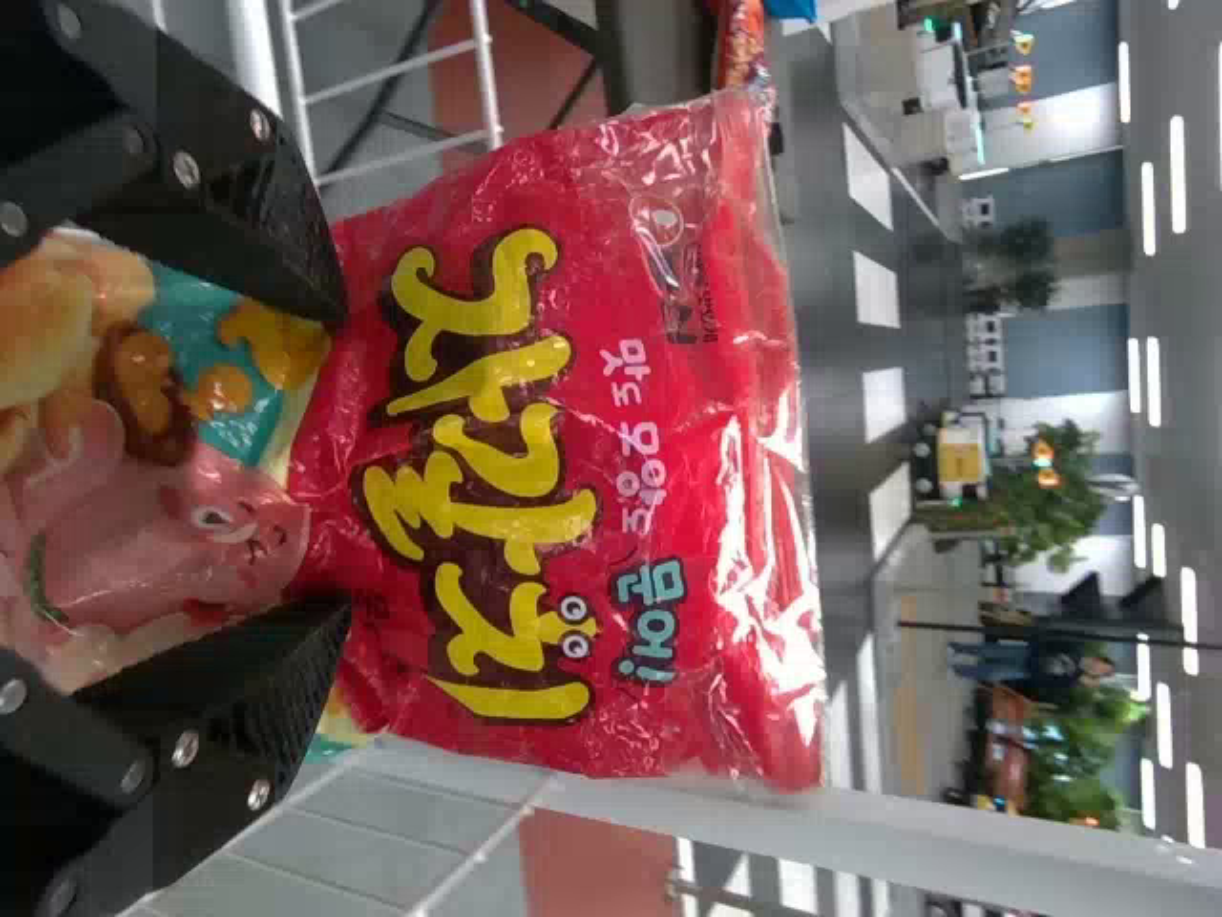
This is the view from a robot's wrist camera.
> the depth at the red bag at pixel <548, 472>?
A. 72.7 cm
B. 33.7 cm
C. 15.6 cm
C. 15.6 cm
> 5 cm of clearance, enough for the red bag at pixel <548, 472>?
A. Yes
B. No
B. No
